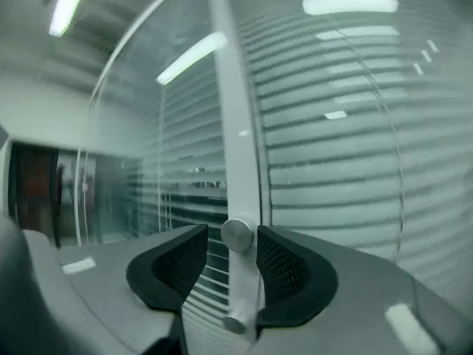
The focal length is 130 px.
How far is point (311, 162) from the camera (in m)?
0.12
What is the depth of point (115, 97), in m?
0.49
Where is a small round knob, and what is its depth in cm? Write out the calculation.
Location: (236, 233)
Opposite edges: (225, 221), (248, 249)
Size in the image = √((248 − 225)² + (249 − 221)²) = 36 px
Real size ≈ 3.1 cm
Depth = focal length × real size / size in the image = 130 × 3.1 / 36 = 11.2 cm
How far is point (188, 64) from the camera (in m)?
0.23
